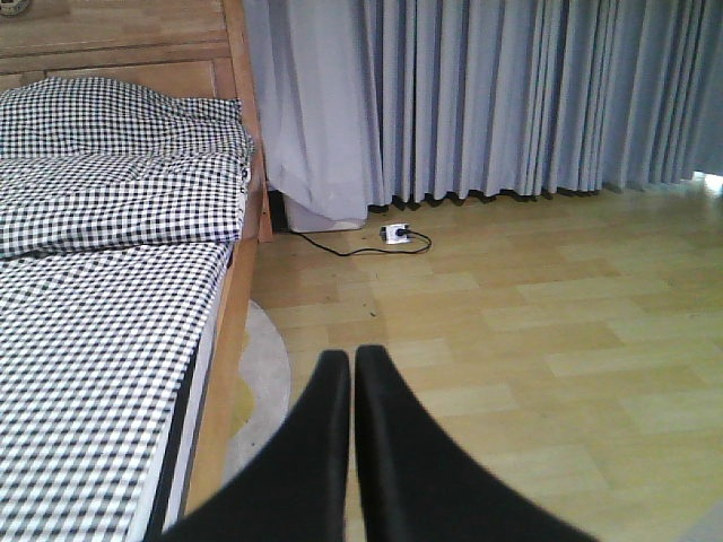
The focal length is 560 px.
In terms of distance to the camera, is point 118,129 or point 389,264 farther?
point 389,264

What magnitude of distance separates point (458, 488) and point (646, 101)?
2776 mm

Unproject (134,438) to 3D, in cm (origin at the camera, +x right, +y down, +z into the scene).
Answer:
(-27.8, 24.8, 73.2)

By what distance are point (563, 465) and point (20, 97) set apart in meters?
1.901

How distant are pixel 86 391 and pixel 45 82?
4.779 feet

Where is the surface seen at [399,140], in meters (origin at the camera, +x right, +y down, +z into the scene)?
(0.218, -0.466, 2.434)

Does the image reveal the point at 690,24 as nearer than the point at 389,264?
No

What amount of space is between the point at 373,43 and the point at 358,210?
0.670 metres

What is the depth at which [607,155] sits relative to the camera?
2.570 metres

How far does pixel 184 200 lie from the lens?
1.279m

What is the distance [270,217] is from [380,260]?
49.6cm

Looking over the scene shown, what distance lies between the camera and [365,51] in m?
2.226

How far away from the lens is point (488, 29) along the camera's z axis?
228.8 cm

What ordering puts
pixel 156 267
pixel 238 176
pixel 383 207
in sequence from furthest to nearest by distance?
pixel 383 207, pixel 238 176, pixel 156 267

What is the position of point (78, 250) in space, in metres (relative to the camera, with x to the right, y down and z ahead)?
(-0.585, 0.006, 1.217)

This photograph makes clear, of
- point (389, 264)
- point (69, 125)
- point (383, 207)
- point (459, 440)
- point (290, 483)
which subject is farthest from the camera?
point (383, 207)

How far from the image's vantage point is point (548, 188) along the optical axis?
2566 millimetres

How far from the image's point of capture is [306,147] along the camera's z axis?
2.199m

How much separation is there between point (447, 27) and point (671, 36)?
94.5cm

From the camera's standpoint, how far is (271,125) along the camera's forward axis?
7.236 ft

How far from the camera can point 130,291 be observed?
105.9cm

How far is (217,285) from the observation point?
114.2 cm

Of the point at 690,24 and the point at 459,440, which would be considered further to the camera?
the point at 690,24
